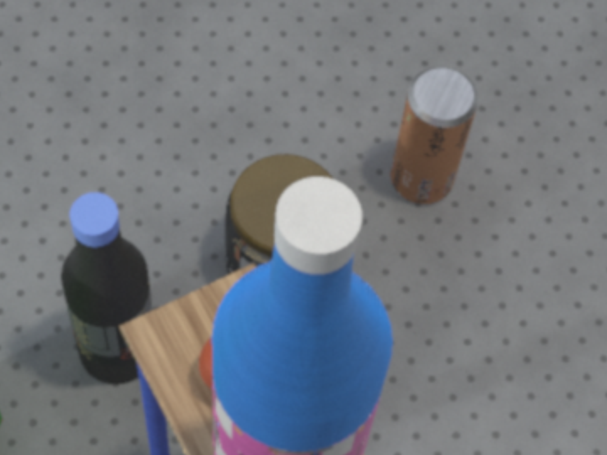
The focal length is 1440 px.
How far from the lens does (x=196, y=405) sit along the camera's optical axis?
786 mm

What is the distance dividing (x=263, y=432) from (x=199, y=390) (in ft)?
0.610

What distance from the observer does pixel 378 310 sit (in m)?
0.597

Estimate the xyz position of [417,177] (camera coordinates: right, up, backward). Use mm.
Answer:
(90, 39, -1146)

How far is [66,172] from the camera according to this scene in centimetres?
118.5

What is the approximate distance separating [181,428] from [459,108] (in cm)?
39.8

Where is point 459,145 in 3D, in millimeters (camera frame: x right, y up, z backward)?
(120, 63, -1108)

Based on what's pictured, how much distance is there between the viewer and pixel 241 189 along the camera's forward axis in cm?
106.7

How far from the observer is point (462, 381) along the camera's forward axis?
1.121 meters

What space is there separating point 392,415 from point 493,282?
14.2 centimetres

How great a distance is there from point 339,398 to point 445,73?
54.4 centimetres

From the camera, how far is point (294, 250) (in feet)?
1.640

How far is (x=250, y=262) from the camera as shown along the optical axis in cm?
107.2

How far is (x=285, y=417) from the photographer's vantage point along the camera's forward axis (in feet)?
1.925
